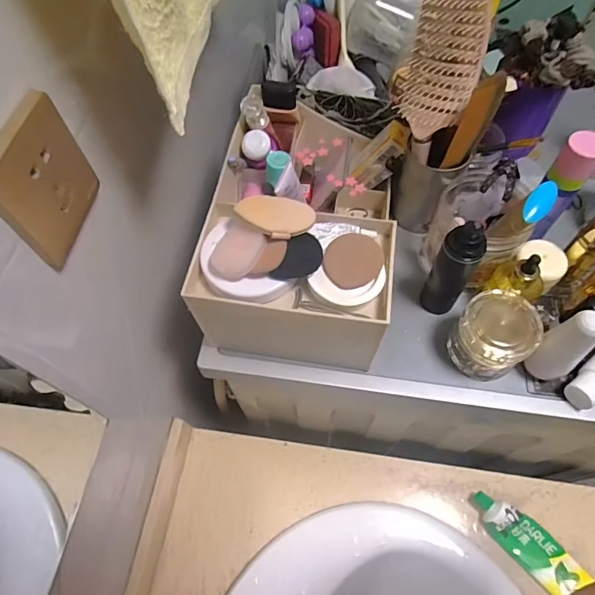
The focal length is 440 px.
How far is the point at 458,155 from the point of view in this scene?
1.501ft

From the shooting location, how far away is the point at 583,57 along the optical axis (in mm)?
486

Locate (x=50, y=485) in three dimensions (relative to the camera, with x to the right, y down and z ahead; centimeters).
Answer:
(-36.3, 27.5, 63.8)

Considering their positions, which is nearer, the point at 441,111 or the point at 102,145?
the point at 102,145

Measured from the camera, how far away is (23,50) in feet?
0.960

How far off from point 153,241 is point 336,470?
1.347ft

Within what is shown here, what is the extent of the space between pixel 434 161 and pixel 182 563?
596mm

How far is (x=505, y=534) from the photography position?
576 mm

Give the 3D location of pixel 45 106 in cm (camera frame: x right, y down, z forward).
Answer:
(-17.1, -12.9, 29.5)

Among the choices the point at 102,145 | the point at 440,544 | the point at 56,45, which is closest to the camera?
the point at 56,45

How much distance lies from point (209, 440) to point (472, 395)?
391mm

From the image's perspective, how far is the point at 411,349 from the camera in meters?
0.485

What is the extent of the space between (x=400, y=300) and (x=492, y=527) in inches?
13.33

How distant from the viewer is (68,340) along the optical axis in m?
0.360

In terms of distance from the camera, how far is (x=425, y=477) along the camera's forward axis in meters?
0.623

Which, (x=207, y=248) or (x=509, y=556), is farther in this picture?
(x=509, y=556)

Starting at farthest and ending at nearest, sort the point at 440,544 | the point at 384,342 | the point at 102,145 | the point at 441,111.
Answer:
1. the point at 440,544
2. the point at 384,342
3. the point at 441,111
4. the point at 102,145

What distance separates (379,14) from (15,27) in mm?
468

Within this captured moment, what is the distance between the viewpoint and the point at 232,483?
0.625m

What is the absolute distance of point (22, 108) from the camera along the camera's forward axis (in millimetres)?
281

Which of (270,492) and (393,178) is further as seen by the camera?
(270,492)

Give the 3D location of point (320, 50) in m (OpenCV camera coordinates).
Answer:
(0.034, -0.362, 0.638)

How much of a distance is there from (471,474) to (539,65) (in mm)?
533
